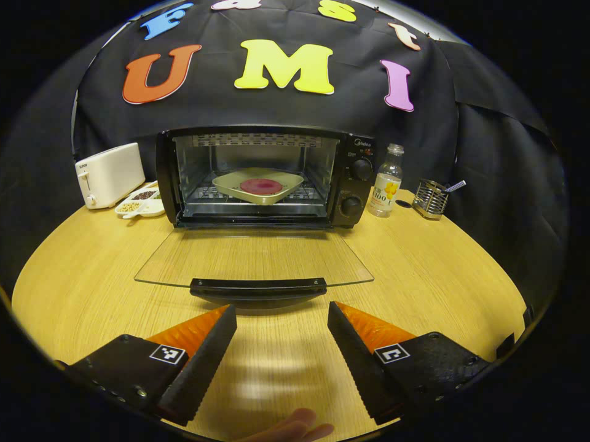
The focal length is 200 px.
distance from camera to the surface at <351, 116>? Roughly 57.8 cm.
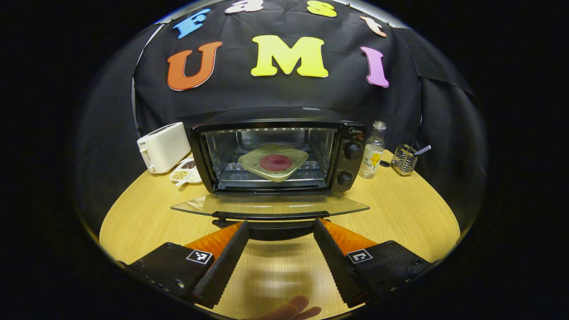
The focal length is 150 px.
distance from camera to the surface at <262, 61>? Roughly 44.7 cm.
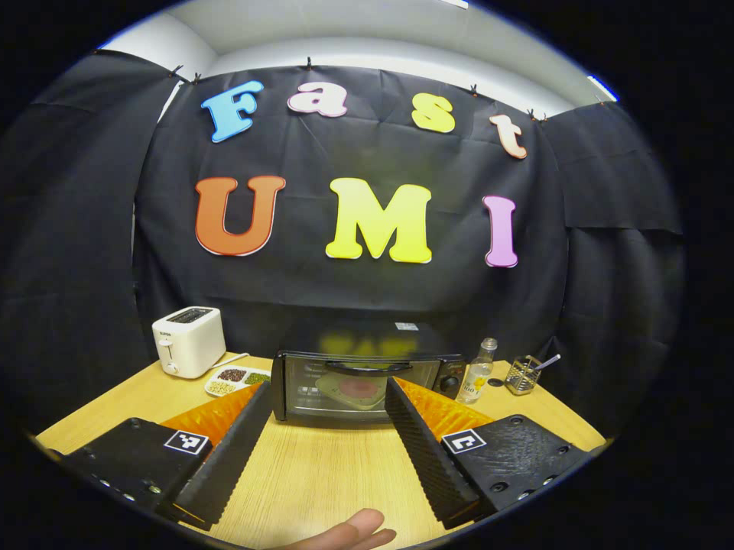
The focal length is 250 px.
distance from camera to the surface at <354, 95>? Roughly 70.9 cm.
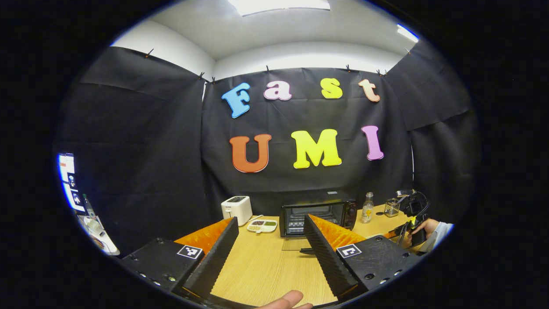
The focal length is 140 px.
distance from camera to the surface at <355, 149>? Roughly 86.7 cm.
